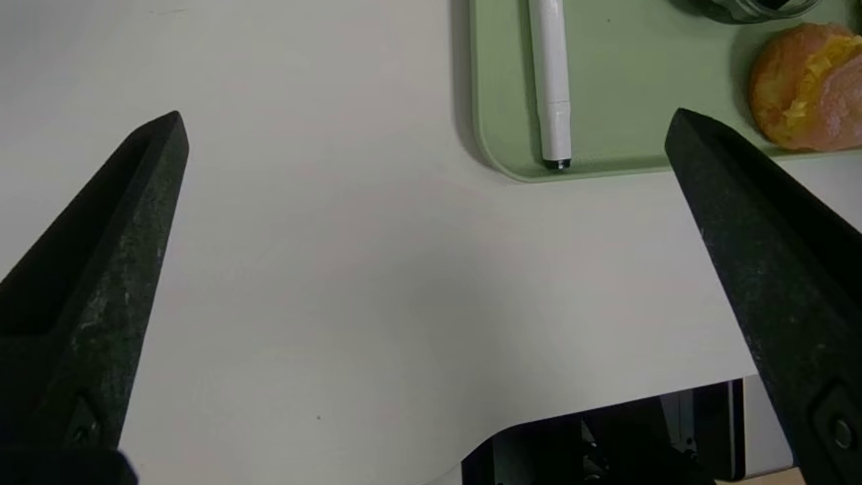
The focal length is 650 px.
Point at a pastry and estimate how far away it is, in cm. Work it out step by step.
Pixel: (824, 93)
Edges: (827, 25), (827, 150)
Span in pixels = 150 − 25 = 125 px
Actual span ≈ 7.2 cm
Depth = focal length × actual span ÷ span in pixels = 650 × 7.2 ÷ 125 = 37.4 cm
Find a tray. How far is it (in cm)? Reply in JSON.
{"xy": [661, 61], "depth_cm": 37.3}
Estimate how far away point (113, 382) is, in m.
0.087
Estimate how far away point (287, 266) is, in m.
0.331
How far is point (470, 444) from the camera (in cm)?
36.5
